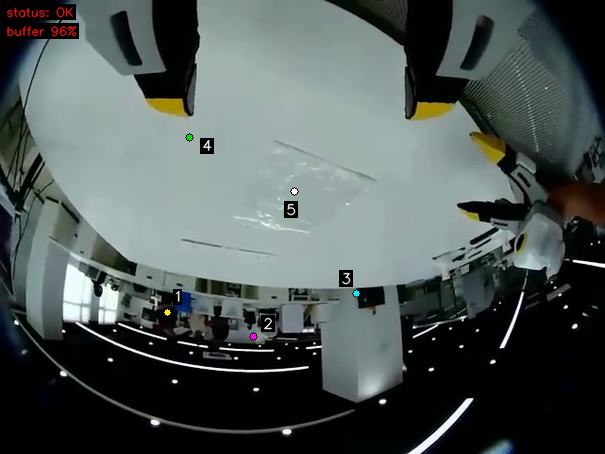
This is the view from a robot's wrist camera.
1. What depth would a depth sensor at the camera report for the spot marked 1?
~248.9 cm
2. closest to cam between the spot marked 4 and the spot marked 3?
the spot marked 4
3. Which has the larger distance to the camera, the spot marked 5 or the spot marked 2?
the spot marked 2
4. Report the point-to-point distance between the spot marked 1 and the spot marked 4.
~359.2 cm
